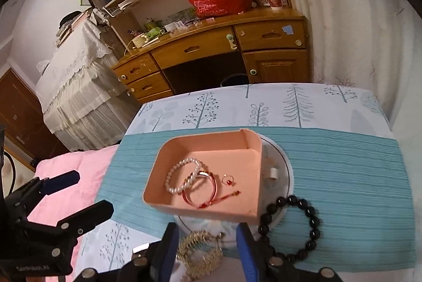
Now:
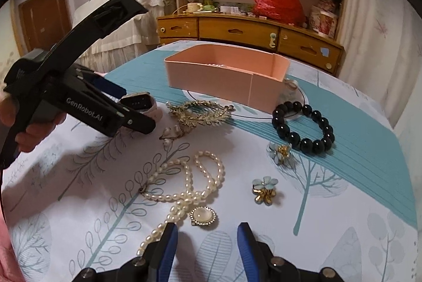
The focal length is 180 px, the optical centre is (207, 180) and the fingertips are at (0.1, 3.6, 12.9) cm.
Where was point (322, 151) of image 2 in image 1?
[307, 257]
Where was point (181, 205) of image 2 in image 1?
out of view
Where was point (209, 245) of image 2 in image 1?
out of view
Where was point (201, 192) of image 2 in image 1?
out of view
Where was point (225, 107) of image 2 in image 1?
[216, 239]
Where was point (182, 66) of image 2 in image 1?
[162, 207]
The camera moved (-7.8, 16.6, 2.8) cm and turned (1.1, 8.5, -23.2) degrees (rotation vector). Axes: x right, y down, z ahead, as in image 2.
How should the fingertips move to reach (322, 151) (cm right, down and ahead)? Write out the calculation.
In image 1: (307, 257)
Lens distortion: too large to triangulate
Depth: about 16.5 cm
Right of the camera: about 12.6 cm
Down from the camera: about -3.1 cm
Offset = (right, down, depth) - fingertips = (12.6, -3.1, 16.5) - (0.1, 3.6, 12.9) = (12.5, -6.7, 3.6) cm
Between the fingers? no
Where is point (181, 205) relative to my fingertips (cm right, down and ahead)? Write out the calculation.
In image 1: out of view, so can't triangulate
Depth: about 13.7 cm
Right of the camera = (x - centre x) * depth / focal length = (181 - 207) * 13.7 / 180 = -2.0 cm
Down from the camera = (y - centre y) * depth / focal length = (205 - 180) * 13.7 / 180 = 1.9 cm
Offset = (right, down, depth) - fingertips = (-2.0, 1.9, 13.7) - (0.1, 3.6, 12.9) = (-2.1, -1.7, 0.8) cm
Between the fingers? maybe
